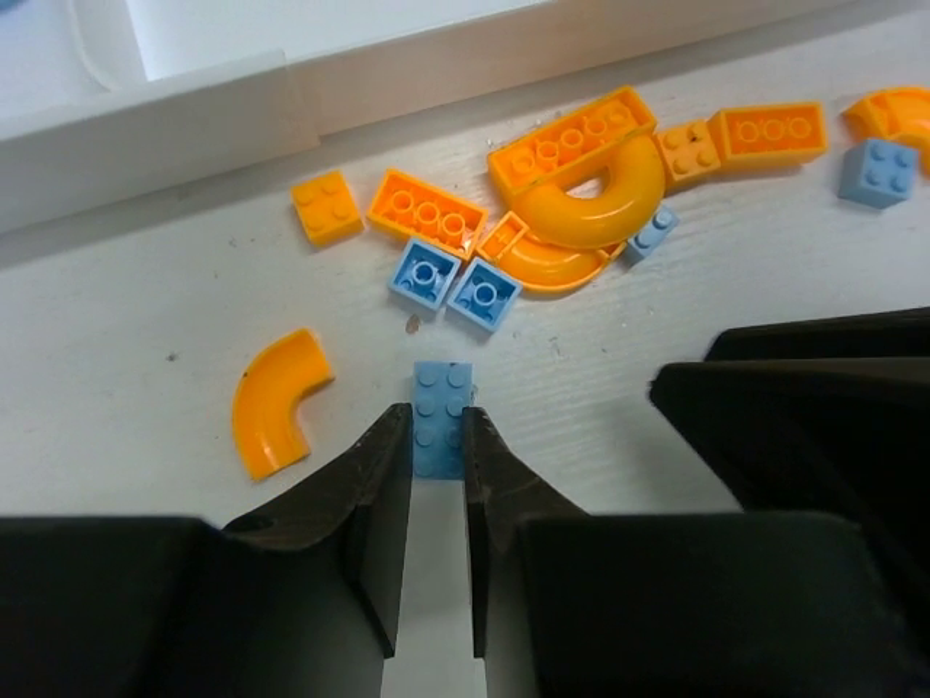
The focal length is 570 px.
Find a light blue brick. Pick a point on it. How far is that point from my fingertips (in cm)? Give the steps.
Where the fingertips would meet: pixel (446, 419), depth ≈ 14.9 cm
Light blue brick: pixel (425, 275), depth ≈ 16.4 cm
Ahead = object depth - fingertip depth = 16.4 - 14.9 = 1.5 cm
Right of the fingertips ≈ -0.7 cm
Down from the fingertips ≈ -4.0 cm
Distance = √(ahead² + right² + down²) = √(1.5² + (-0.7)² + (-4.0)²) = 4.3 cm
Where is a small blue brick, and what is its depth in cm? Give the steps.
Location: (879, 167)
Edge pixels: (870, 205), (886, 142)
Apparent size = √((886 - 870)² + (205 - 142)²) = 65 px
Physical size ≈ 1.9 cm
Distance from the camera = focal length · physical size / apparent size = 570 · 1.9 / 65 = 16.7 cm
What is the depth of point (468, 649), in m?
0.16
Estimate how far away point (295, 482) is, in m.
0.16
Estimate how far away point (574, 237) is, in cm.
16.3
